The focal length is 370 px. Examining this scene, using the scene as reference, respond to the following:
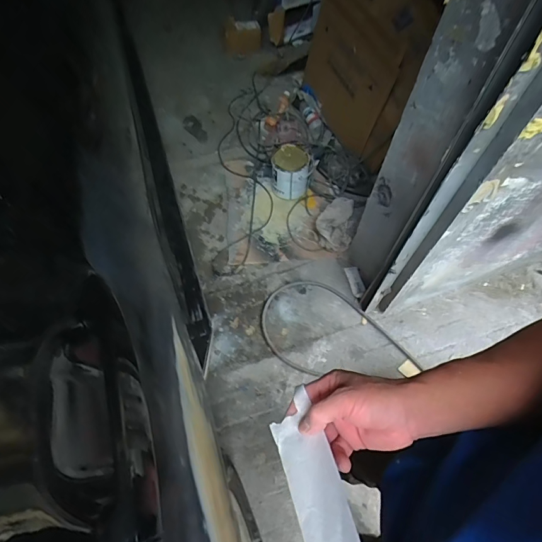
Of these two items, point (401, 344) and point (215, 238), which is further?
point (215, 238)

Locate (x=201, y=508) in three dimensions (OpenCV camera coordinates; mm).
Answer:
(-56, 193, 302)

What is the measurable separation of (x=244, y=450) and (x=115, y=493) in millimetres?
1016

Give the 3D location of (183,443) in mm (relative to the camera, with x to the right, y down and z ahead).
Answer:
(-73, 145, 313)

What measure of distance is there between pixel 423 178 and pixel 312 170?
2.197ft

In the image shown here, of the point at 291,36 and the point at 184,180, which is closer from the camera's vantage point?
the point at 184,180

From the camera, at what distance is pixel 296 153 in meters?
1.448

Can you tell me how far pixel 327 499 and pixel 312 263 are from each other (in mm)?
1122

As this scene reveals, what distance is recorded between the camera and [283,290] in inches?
53.52

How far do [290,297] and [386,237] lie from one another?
0.395 meters

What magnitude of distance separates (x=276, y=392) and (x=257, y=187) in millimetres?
818

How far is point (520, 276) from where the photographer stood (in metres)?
1.468

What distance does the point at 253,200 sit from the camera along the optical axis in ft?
4.984

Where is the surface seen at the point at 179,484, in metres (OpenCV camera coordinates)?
(-0.067, 0.157, 0.273)

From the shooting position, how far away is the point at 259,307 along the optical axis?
1329 mm

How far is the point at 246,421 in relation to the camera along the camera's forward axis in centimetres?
117.5

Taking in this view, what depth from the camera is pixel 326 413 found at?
0.350 m

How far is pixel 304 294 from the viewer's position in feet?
4.443

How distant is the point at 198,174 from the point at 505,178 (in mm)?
1167

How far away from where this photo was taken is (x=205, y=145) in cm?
165.9

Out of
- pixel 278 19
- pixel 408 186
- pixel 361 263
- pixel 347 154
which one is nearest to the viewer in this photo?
pixel 408 186

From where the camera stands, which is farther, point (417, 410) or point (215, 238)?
point (215, 238)

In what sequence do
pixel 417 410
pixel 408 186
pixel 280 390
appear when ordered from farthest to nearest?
pixel 280 390 → pixel 408 186 → pixel 417 410
